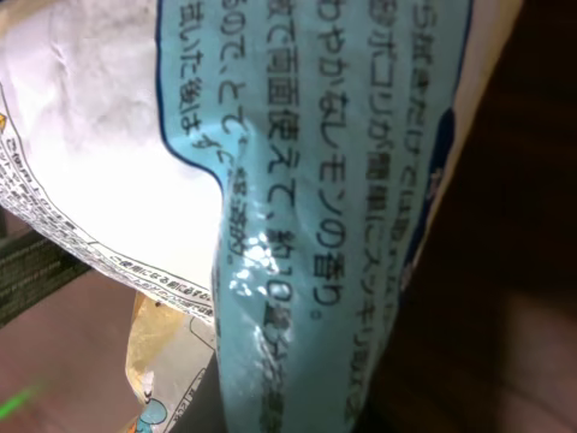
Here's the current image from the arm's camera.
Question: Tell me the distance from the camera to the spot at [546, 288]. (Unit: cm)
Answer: Approximately 8.2 centimeters

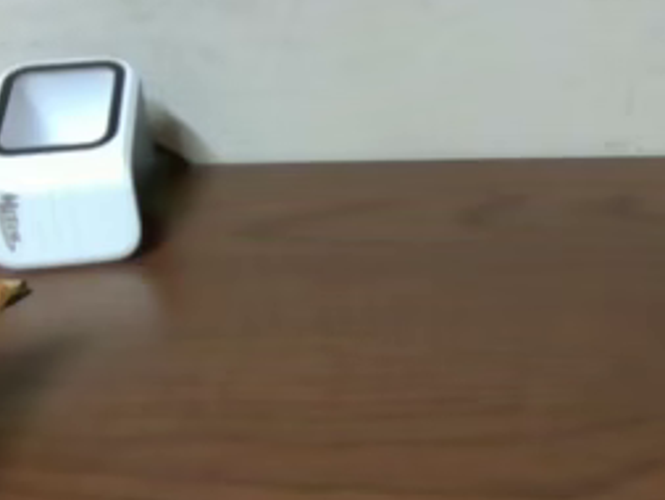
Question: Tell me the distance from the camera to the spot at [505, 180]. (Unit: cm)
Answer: Approximately 57.7 centimeters

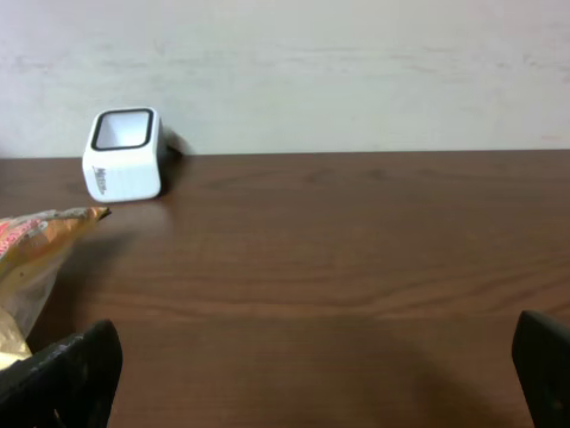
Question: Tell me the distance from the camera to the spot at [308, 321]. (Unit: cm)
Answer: Approximately 31.6 centimeters

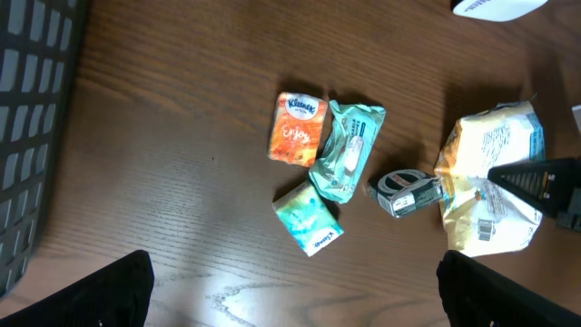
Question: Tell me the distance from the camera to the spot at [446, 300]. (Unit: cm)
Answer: Approximately 8.9 centimeters

